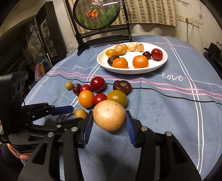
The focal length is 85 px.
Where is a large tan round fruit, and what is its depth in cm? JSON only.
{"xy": [109, 115], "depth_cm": 10.0}
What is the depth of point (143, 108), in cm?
15.5
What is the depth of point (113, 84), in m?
0.20
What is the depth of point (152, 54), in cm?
24.4
